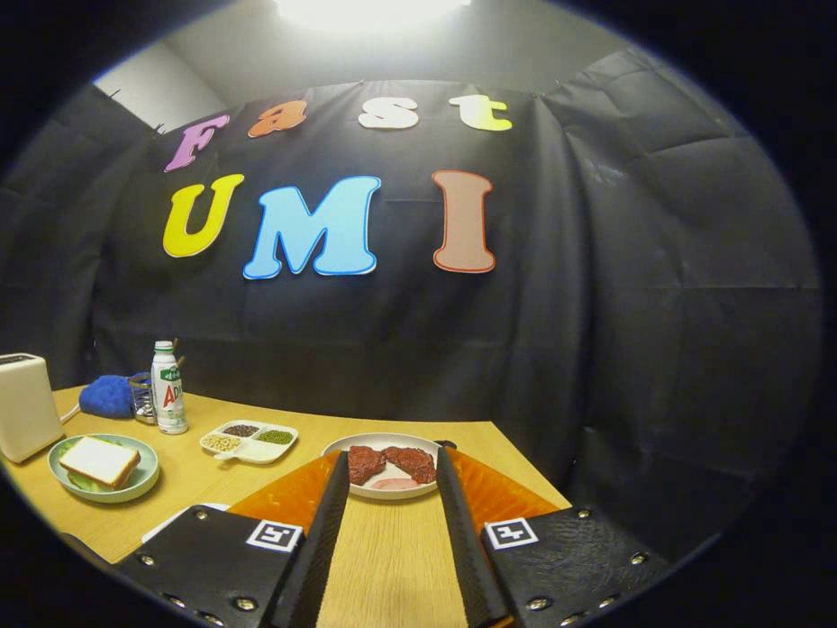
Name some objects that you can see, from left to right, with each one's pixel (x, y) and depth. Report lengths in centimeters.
- white bottle: [167, 390], 41.3 cm
- colorful foam letter: [177, 242], 69.4 cm
- white plate: [255, 451], 40.5 cm
- colorful foam letter: [341, 218], 65.1 cm
- red meat slice: [364, 462], 39.0 cm
- white plate: [376, 441], 48.0 cm
- red meat slice: [418, 464], 39.0 cm
- colorful foam letter: [464, 249], 64.4 cm

